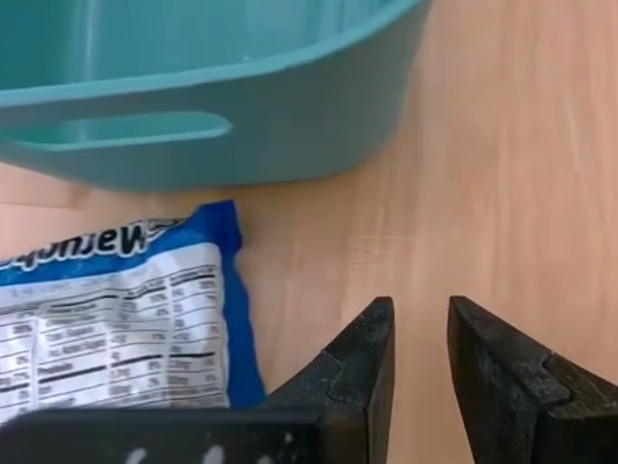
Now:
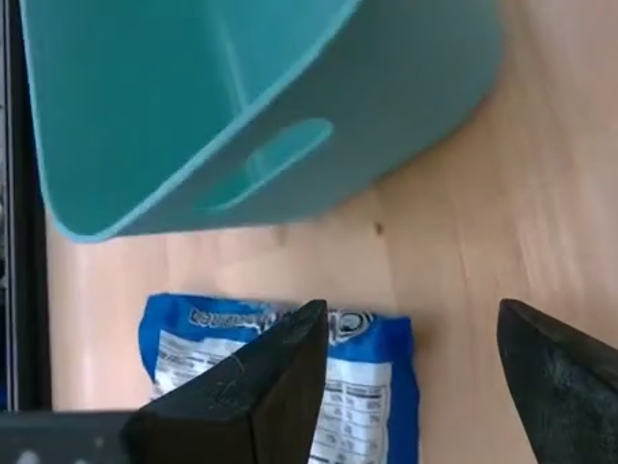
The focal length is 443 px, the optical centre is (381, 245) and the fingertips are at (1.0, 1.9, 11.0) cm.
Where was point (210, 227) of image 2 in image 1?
out of view
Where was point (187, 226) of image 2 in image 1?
out of view
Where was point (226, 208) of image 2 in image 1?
[45, 149]
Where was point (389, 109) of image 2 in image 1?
[287, 137]
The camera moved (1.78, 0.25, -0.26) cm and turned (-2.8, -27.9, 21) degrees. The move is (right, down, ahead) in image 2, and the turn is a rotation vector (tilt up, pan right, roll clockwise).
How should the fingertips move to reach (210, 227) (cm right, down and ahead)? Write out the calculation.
Match in image 1: out of view, so can't triangulate
Depth ≈ 13.2 cm
Right of the camera = (x - centre x) × depth / focal length = (210 - 381) × 13.2 / 443 = -5.1 cm
Down from the camera = (y - centre y) × depth / focal length = (227 - 245) × 13.2 / 443 = -0.5 cm
Offset = (right, down, depth) - fingertips = (-5.1, -0.5, 13.2) - (1.0, 1.9, 11.0) = (-6.1, -2.4, 2.2) cm
Would closing now pinch that exact spot? no
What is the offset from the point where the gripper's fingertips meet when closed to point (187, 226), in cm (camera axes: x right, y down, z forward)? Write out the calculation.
Match in image 1: out of view, so can't triangulate
Depth ≈ 12.3 cm
Right of the camera = (x - centre x) × depth / focal length = (187 - 381) × 12.3 / 443 = -5.4 cm
Down from the camera = (y - centre y) × depth / focal length = (226 - 245) × 12.3 / 443 = -0.5 cm
Offset = (right, down, depth) - fingertips = (-5.4, -0.5, 12.3) - (1.0, 1.9, 11.0) = (-6.4, -2.4, 1.3) cm
Would closing now pinch that exact spot? no
